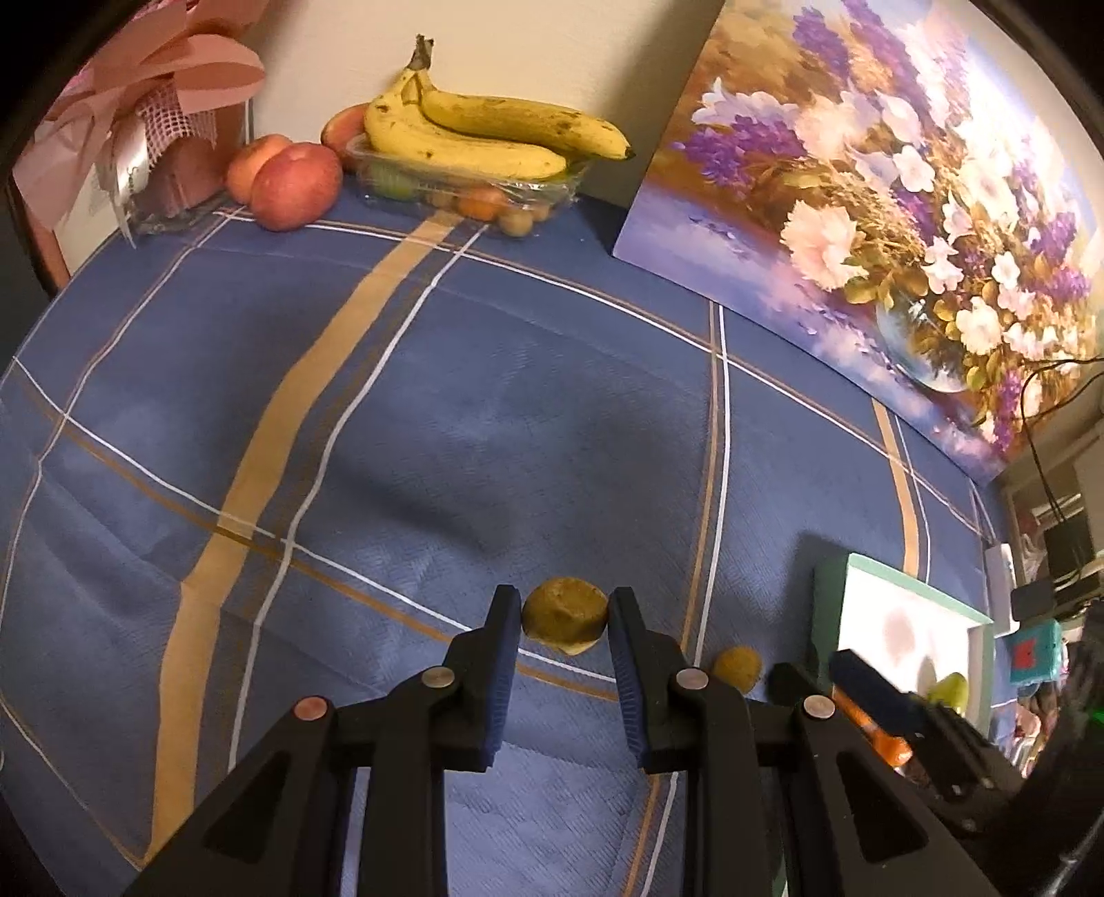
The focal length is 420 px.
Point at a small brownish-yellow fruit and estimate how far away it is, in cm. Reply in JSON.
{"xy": [565, 613], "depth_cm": 11.0}
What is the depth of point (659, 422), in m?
0.236
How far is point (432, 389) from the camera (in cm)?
20.7
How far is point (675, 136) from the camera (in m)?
0.214
